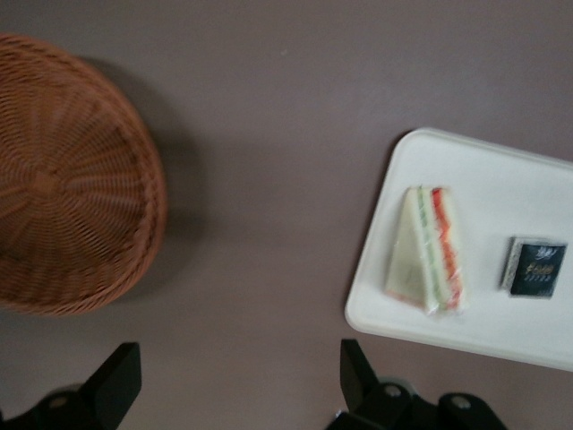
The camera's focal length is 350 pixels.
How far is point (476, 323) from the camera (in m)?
0.464
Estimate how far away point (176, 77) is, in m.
0.375
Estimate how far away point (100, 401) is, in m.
0.110
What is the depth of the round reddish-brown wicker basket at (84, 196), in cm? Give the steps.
True size ~ 26.3 cm
Edges: (83, 62), (83, 312)
Size in pixels = 312 - 62 = 250 px
Distance = focal length * true size / size in pixels = 350 * 26.3 / 250 = 36.8 cm
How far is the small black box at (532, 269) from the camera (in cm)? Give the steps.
True size ~ 6.8 cm
Edges: (527, 294), (540, 239)
Size in pixels = sqrt((540 - 527)**2 + (294 - 239)**2) = 57 px
Distance = focal length * true size / size in pixels = 350 * 6.8 / 57 = 41.8 cm
